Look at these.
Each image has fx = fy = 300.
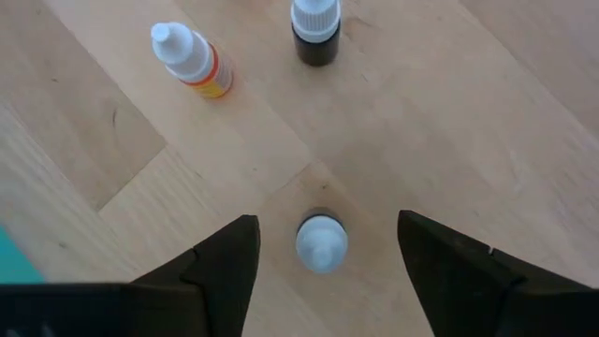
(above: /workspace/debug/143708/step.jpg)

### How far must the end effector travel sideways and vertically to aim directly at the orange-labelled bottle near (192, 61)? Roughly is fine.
Left by 0.05 m, up by 0.05 m

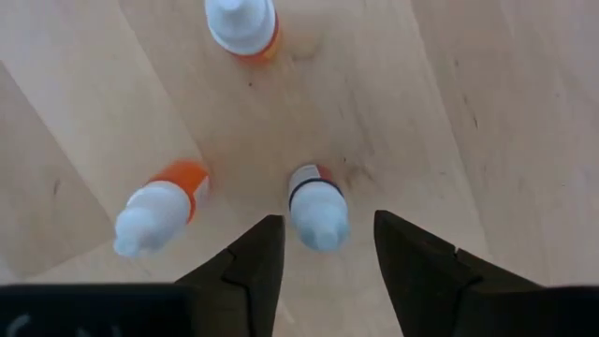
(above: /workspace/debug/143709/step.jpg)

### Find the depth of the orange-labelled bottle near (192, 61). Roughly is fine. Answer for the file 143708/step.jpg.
Roughly 0.10 m

